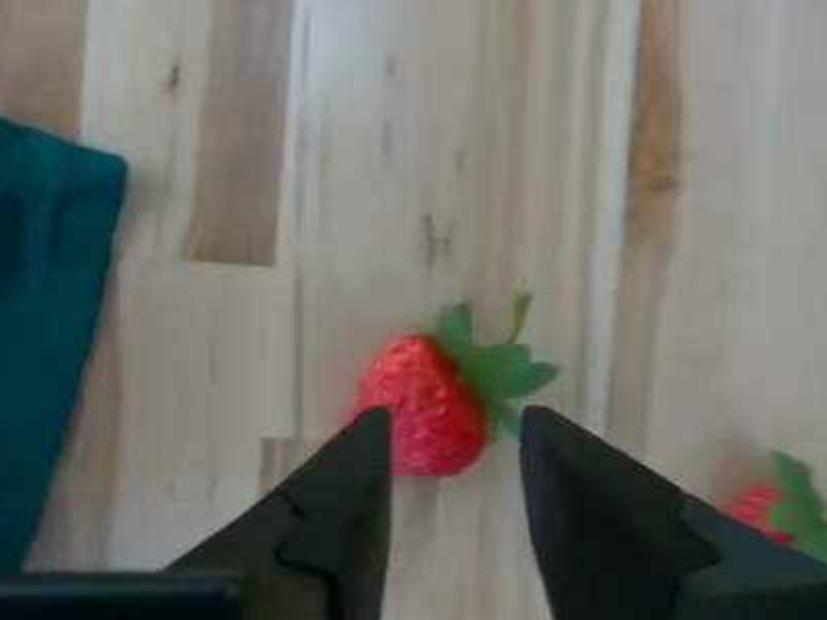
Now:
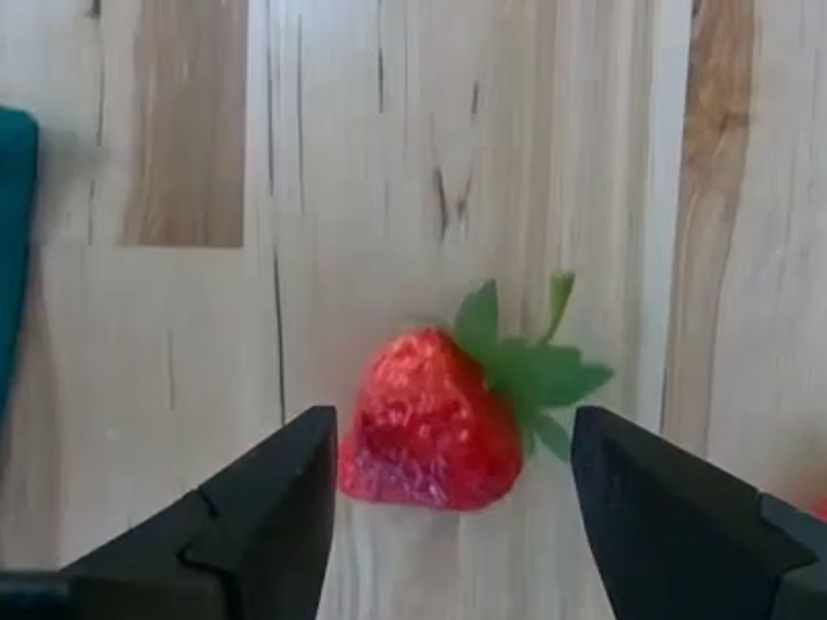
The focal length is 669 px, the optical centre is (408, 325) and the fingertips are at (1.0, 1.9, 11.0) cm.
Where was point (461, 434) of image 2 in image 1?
[439, 410]
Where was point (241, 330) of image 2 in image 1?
[269, 331]
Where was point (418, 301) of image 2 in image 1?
[409, 313]
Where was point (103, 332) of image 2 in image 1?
[162, 328]
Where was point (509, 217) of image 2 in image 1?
[483, 250]
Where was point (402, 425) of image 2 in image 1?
[393, 402]
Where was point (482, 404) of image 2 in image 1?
[456, 391]
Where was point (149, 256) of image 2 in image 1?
[201, 270]
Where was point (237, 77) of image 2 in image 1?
[277, 138]
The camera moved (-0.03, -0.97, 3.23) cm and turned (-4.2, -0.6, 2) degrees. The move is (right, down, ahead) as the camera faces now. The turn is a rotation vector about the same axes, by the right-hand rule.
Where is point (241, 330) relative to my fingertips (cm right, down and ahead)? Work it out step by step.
Match in image 1: (269, 331)
Lens distortion: small
Corrected for the turn = (269, 331) rotated by (4.2, 0.6, -2) degrees = (275, 287)
Parallax in y = 287 − 330 = -43 px
Pixels from centre = 287 − 325 = -38 px
Depth = (focal length × move down − pixels from centre × move ahead) ÷ parallax = (669 × (-0.97) − (-38) × 3.23) ÷ (-43) = (-648.93 − (-122.74)) ÷ (-43) = -526.19 ÷ (-43) = 12.2 cm
Right of the camera = (x − centre x) × depth ÷ focal length = (241 − 408) × 12.2 ÷ 669 = -3.0 cm
Down from the camera = (y − centre y) × depth ÷ focal length = (330 − 325) × 12.2 ÷ 669 = 0.1 cm
Offset = (right, down, depth) − fingertips = (-3.0, 0.1, 12.2) − (1.0, 1.9, 11.0) = (-4.0, -1.8, 1.2) cm
Between the fingers? no
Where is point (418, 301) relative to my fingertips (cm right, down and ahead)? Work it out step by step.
Match in image 1: (409, 313)
Lens distortion: small
Corrected for the turn = (409, 313) rotated by (4.2, 0.6, -2) degrees = (415, 264)
Parallax in y = 264 − 301 = -37 px
Pixels from centre = 264 − 325 = -61 px
Depth = (focal length × move down − pixels from centre × move ahead) ÷ parallax = (669 × (-0.97) − (-61) × 3.23) ÷ (-37) = (-648.93 − (-197.03)) ÷ (-37) = -451.9 ÷ (-37) = 12.2 cm
Right of the camera = (x − centre x) × depth ÷ focal length = (418 − 408) × 12.2 ÷ 669 = 0.2 cm
Down from the camera = (y − centre y) × depth ÷ focal length = (301 − 325) × 12.2 ÷ 669 = -0.4 cm
Offset = (right, down, depth) − fingertips = (0.2, -0.4, 12.2) − (1.0, 1.9, 11.0) = (-0.8, -2.3, 1.2) cm
Between the fingers? no
